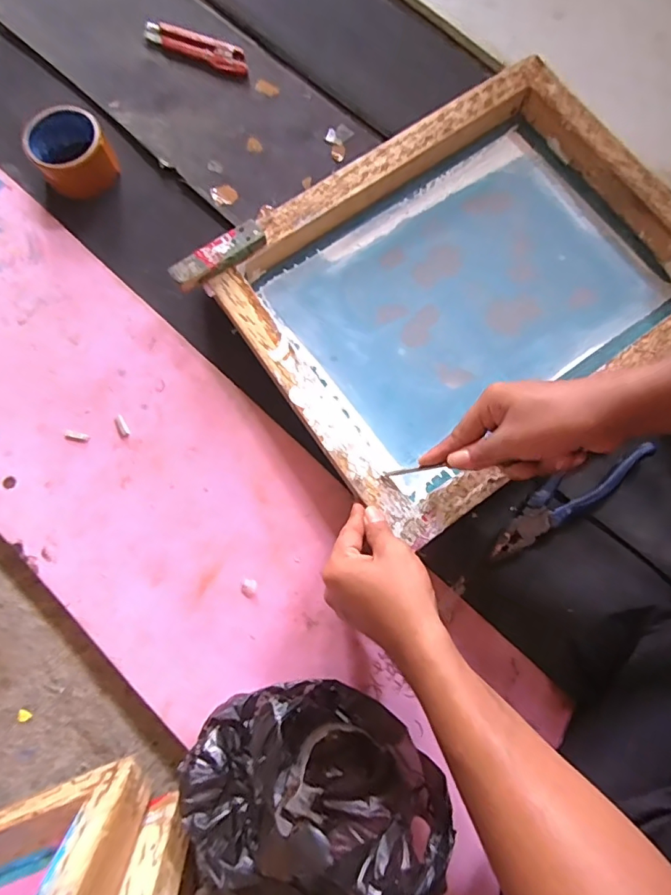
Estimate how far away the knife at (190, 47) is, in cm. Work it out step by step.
Opposite edges: (144, 30), (248, 68)
Actual span parallel to the image plane ≈ 14.2 cm
Apparent span = √((248 − 144)² + (68 − 30)²) = 111 px
Focal length ≈ 490 px
Distance from the camera = focal length × actual span ÷ apparent span = 490 × 14.2 ÷ 111 = 62.7 cm
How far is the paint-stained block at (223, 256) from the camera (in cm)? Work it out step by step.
Opposite edges: (175, 282), (262, 230)
Actual span parallel to the image plane ≈ 10.5 cm
Apparent span = √((262 − 175)² + (282 − 230)²) = 101 px
Distance from the camera = focal length × actual span ÷ apparent span = 490 × 10.5 ÷ 101 = 50.9 cm
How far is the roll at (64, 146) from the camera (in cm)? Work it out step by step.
Opposite edges: (45, 109), (95, 197)
Actual span parallel to the image plane ≈ 11.8 cm
Apparent span = √((95 − 45)² + (197 − 109)²) = 101 px
Distance from the camera = focal length × actual span ÷ apparent span = 490 × 11.8 ÷ 101 = 57.2 cm
